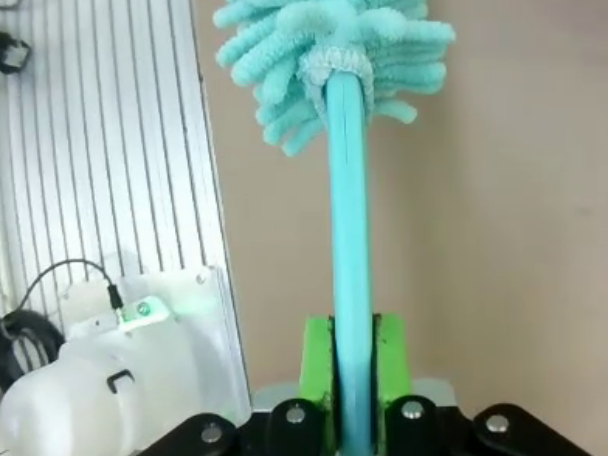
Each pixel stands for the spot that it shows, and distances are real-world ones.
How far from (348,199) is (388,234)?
30.3 centimetres

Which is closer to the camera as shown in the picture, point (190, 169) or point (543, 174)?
point (543, 174)

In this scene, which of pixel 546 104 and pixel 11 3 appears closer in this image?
pixel 546 104

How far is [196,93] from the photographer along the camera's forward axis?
2.087 ft

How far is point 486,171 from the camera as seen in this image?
40.8 cm

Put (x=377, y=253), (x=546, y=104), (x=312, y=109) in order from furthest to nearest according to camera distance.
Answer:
(x=377, y=253) → (x=546, y=104) → (x=312, y=109)

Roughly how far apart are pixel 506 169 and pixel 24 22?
69.9 centimetres

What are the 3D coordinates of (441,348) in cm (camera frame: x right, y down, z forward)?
(10.7, 9.6, 42.7)

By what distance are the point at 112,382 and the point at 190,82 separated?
35.2cm

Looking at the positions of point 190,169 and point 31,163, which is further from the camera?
point 31,163

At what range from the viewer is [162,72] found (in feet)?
2.126

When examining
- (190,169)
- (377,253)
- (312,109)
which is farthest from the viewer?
(190,169)

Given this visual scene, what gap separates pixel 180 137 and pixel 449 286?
372 mm

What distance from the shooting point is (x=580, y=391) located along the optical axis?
393 mm

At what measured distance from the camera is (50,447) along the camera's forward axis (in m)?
0.398

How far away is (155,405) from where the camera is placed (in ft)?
1.721

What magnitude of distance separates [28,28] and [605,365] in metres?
0.821

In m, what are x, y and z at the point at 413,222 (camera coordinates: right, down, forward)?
(0.084, -0.004, 0.428)

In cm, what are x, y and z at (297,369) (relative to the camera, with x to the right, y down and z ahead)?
(-0.6, 12.0, 46.5)

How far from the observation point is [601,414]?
0.388 meters

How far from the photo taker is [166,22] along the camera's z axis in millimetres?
644

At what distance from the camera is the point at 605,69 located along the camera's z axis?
1.222 feet

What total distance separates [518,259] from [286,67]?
12.29 inches
